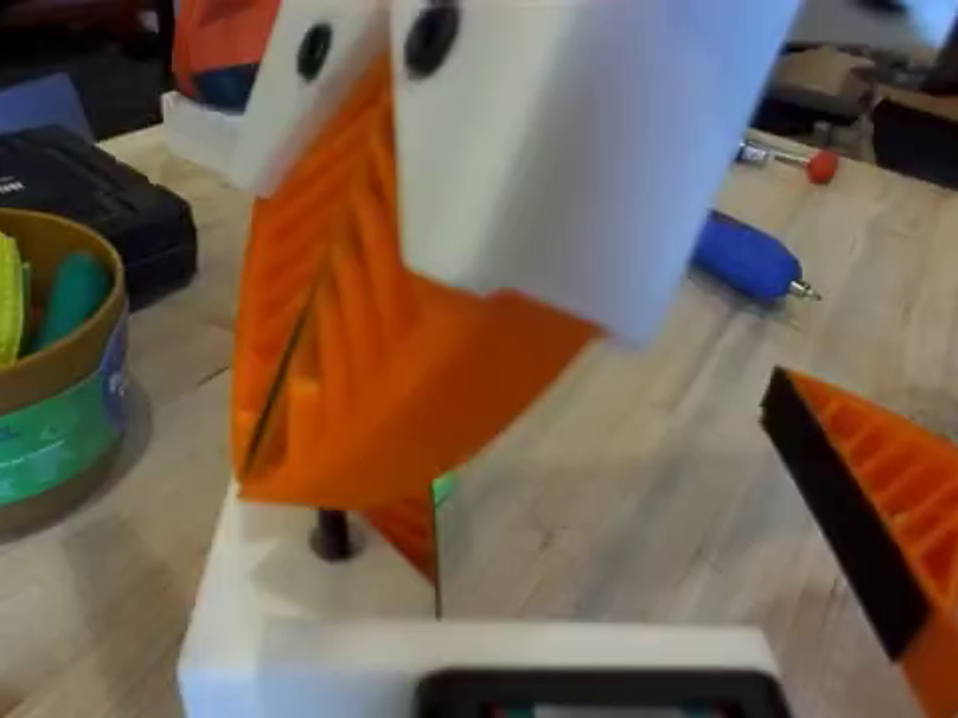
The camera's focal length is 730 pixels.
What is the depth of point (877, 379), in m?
0.492
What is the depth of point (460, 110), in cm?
9.4
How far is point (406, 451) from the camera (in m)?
0.118
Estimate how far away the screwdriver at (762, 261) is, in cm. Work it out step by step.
Real span ≈ 4.6 cm
Edge pixels: (746, 294), (775, 237)
Apparent span = sqrt((775 - 746)^2 + (294 - 237)^2) = 64 px
Distance = focal length * real span / apparent span = 730 * 4.6 / 64 = 52.5 cm
